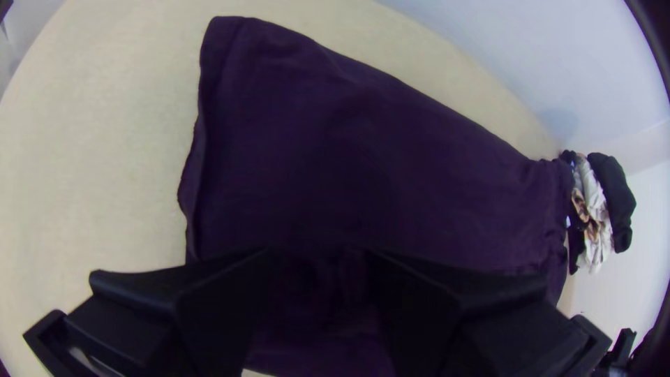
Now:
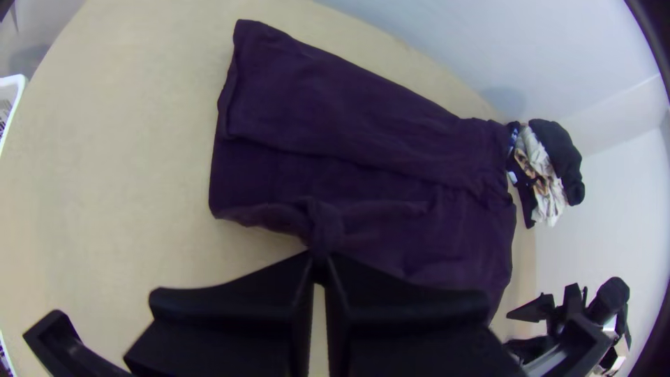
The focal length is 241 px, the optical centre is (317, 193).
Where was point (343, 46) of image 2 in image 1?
[396, 58]
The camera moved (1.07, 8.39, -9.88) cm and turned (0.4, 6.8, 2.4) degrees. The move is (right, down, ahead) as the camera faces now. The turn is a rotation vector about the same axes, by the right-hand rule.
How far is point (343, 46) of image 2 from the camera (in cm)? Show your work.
Match in image 1: (396, 58)
Lens distortion: too large to triangulate
Estimated depth ≈ 31.0 cm
